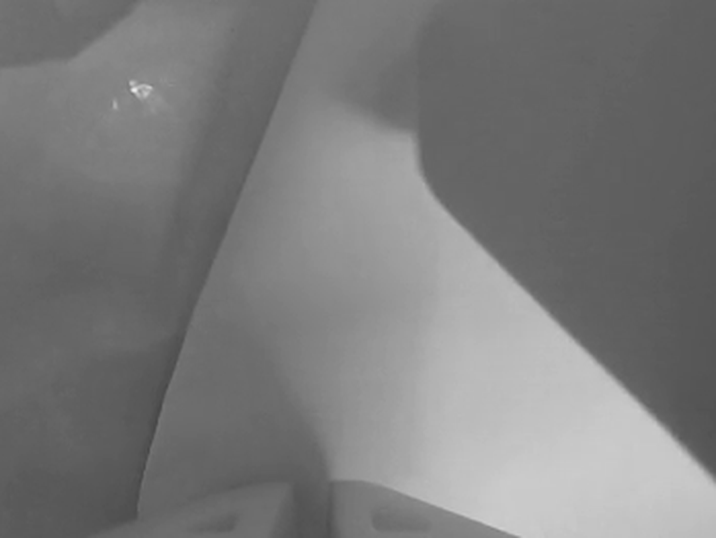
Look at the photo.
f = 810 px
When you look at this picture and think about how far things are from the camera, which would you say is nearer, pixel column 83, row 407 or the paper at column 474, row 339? Pixel column 83, row 407.
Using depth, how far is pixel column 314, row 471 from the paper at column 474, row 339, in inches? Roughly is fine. ~1 inch.
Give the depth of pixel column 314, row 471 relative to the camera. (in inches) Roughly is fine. ~4 inches.
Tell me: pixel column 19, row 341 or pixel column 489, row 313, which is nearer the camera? Pixel column 19, row 341.
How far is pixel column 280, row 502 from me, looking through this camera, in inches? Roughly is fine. ~3 inches.
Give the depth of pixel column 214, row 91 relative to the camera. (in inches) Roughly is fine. ~3 inches.
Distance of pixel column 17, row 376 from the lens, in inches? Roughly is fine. ~3 inches.
